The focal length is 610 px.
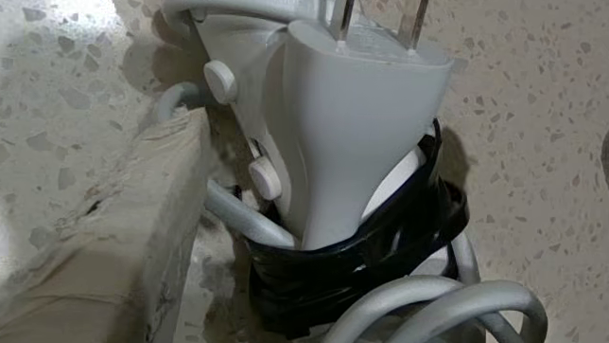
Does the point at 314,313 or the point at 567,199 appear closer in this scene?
the point at 314,313

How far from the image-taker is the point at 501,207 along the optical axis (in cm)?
18.3

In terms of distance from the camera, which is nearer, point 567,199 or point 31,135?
point 31,135

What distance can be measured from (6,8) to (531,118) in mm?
146

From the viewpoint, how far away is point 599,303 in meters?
0.204

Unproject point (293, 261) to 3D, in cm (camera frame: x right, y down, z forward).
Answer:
(-0.2, 1.6, 11.2)

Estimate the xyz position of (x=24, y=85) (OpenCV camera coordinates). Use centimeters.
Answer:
(-5.8, -1.8, 13.2)

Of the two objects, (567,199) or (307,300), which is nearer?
(307,300)

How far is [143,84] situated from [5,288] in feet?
0.169

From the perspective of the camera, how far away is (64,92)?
13.5 cm

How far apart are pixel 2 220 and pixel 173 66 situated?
0.160 ft

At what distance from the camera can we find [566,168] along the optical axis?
195 millimetres

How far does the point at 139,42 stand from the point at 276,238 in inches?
2.33

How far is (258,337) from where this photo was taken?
0.499 ft

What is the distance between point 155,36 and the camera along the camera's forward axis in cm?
14.3

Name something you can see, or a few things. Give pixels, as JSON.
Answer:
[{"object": "plug", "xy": [357, 105]}]

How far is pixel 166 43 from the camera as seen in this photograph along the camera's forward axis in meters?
0.144

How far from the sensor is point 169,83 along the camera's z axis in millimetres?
144
